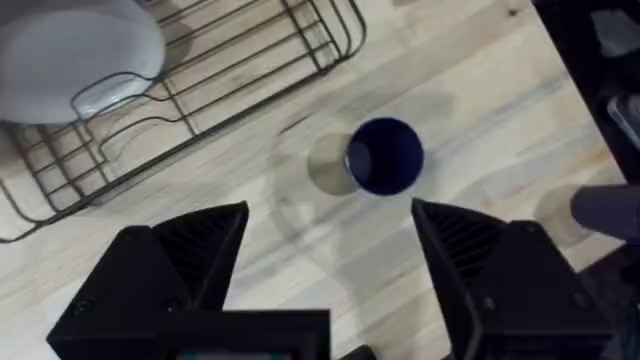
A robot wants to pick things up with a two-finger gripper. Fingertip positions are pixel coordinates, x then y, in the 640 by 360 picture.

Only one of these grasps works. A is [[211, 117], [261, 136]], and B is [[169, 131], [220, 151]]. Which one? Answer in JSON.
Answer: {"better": "B", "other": "off_balance"}

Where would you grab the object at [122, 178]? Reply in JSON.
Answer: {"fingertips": [[169, 141], [181, 162]]}

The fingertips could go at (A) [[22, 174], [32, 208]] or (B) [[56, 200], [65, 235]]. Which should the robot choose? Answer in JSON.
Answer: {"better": "B", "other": "finger_hits_object"}

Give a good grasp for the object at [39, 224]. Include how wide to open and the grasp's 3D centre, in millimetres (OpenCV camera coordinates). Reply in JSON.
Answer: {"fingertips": [[61, 198], [70, 230]], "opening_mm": 36, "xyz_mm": [-280, 44, 395]}

